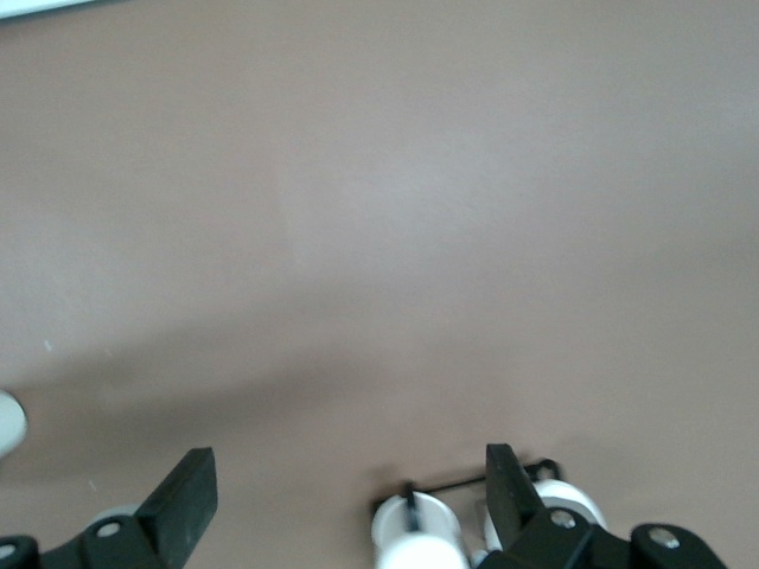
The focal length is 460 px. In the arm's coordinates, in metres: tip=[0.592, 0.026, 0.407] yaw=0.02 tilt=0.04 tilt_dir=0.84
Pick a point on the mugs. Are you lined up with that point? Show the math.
Mugs: at (415, 539)
Spot straight below the gripper: (361, 306)
Gap right in the picture: about 0.052 m
Gap up in the picture: about -0.216 m
Picture right, in the arm's axes = (cos(yaw), sin(yaw)) = (cos(0.02), sin(0.02)) = (1.000, 0.020)
Picture up, in the arm's axes = (-sin(yaw), cos(yaw)) = (-0.020, 1.000)
Move = gap right * picture right + gap up * picture up = 0.052 * (1.000, 0.020) + (-0.216) * (-0.020, 1.000) = (0.056, -0.215) m
New position = tip + move = (0.592, 0.026) + (0.056, -0.215) = (0.648, -0.189) m
Length of the move = sqrt(0.056^2 + (-0.215)^2) = 0.222 m
Lined up (within 0.02 m)? 0.222 >= 0.02, so no
